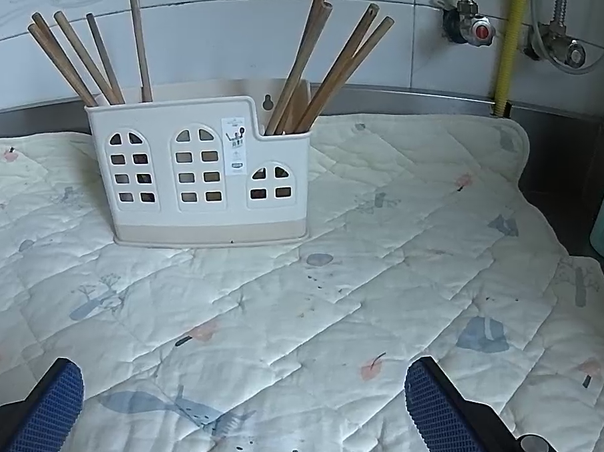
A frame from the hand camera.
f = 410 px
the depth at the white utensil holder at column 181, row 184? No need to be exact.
0.36 m
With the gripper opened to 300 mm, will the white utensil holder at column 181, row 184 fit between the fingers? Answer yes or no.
Yes
